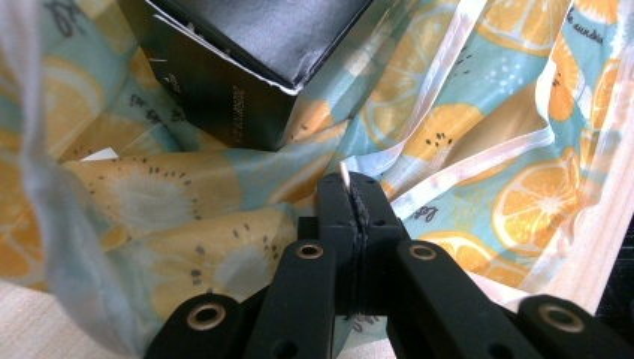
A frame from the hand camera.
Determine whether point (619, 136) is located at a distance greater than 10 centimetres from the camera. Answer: yes
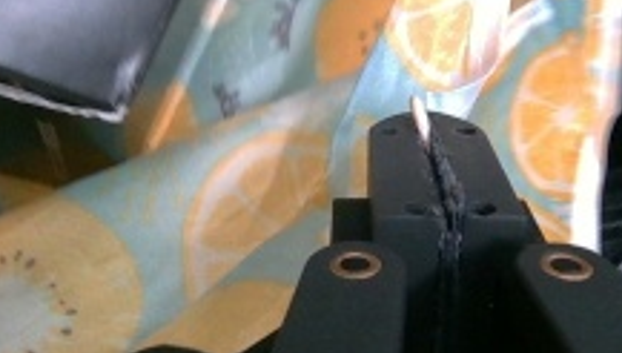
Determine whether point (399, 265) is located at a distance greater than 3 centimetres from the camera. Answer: yes
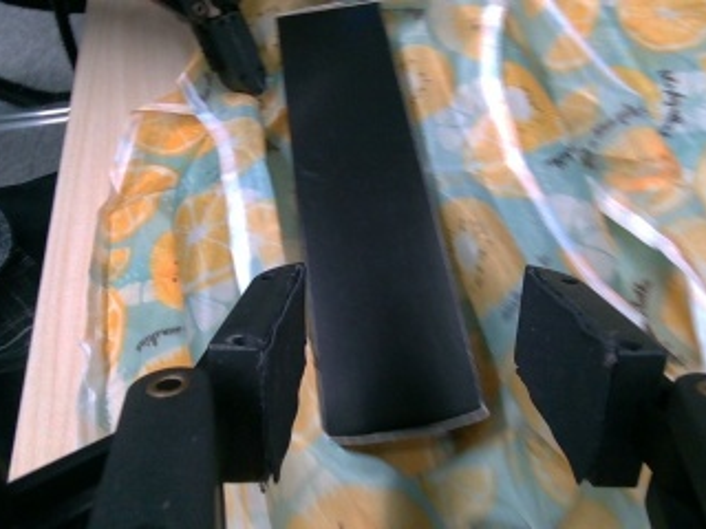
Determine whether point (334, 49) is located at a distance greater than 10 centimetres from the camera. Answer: yes
